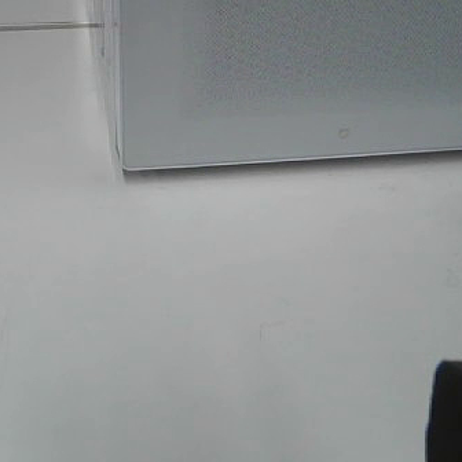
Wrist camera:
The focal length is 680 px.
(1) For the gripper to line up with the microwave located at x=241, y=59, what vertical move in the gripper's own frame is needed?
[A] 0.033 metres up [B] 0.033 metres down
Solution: A
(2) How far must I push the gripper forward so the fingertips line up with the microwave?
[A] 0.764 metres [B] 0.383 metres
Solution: B
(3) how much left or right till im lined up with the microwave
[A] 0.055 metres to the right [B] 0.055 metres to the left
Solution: A
